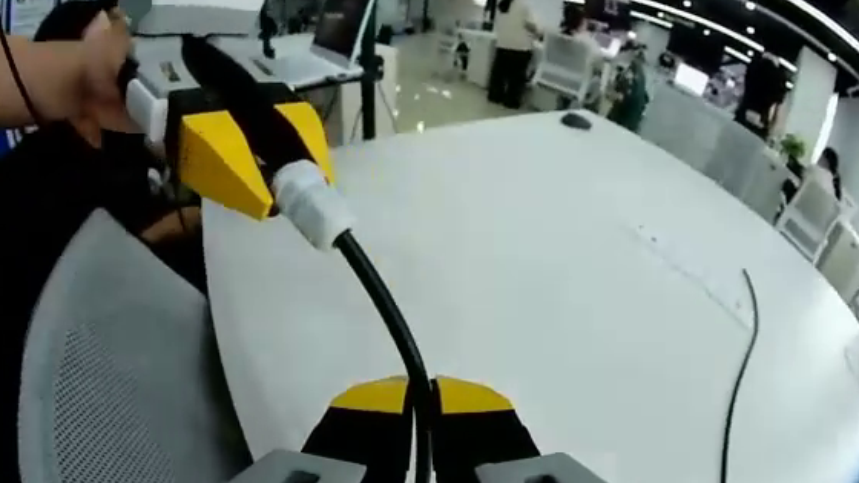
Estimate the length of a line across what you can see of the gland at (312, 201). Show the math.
Actual size ≈ 1.9 cm
Edges: (291, 223), (330, 184)
Size in the image = sqrt((330 - 291)^2 + (223 - 184)^2) = 55 px
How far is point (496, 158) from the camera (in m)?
0.612
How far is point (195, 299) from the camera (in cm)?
29.7
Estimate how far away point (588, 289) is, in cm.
34.7
